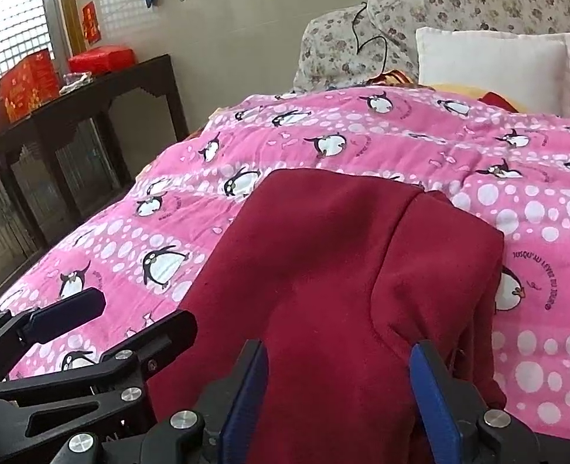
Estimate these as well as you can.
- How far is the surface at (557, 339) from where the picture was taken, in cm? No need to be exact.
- 16 cm
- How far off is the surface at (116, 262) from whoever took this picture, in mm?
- 357 mm
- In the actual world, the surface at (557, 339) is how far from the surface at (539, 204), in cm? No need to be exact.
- 12 cm
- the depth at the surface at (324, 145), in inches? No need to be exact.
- 15 in
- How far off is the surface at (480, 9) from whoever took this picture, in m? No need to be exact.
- 0.71 m
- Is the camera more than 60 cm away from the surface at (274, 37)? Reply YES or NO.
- YES
